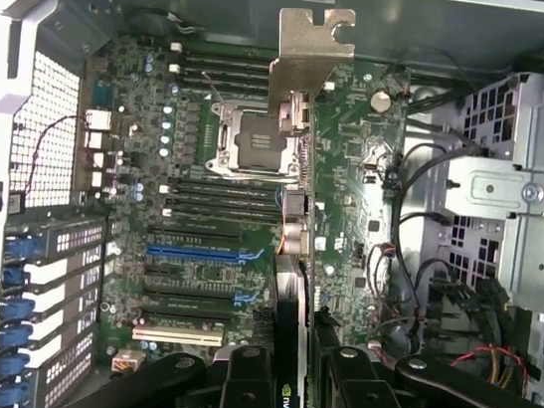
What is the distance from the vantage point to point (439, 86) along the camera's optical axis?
1.320ft

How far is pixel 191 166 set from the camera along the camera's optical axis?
384mm

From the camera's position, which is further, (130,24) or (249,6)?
(130,24)

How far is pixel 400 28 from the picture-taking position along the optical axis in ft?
0.987

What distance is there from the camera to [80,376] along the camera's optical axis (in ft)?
1.160

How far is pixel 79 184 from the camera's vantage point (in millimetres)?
359

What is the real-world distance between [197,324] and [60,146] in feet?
0.678

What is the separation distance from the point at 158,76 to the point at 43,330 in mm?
244

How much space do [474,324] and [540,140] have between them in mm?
159

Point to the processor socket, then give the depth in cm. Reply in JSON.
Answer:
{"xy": [256, 145], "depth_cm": 38.3}

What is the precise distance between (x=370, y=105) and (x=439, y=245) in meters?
0.161

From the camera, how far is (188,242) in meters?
0.385

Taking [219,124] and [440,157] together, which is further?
[219,124]

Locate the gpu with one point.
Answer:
(292, 288)

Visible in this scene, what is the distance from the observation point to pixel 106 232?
385mm

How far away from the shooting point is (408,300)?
391 millimetres

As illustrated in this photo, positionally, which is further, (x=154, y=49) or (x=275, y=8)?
(x=154, y=49)

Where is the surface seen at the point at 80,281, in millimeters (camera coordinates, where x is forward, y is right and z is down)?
(338, -166, 67)

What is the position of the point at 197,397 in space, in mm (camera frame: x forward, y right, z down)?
(95, -18, 47)
